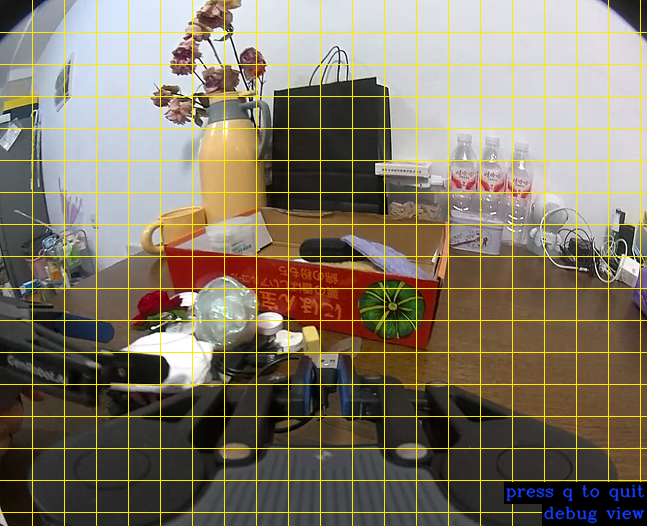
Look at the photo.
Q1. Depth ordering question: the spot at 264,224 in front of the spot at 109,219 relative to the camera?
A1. yep

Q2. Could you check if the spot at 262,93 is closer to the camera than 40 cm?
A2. nope

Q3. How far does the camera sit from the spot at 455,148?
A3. The camera is 55.3 cm from the spot at 455,148.

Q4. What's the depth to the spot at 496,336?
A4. That's 27.1 cm.

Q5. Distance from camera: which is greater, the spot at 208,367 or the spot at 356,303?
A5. My answer is the spot at 356,303.

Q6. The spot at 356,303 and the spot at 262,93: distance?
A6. That's roughly 70.0 cm.

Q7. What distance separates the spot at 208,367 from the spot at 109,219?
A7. Around 148.6 cm, point to point.

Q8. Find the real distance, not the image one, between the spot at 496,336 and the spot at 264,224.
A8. Approximately 41.9 cm.

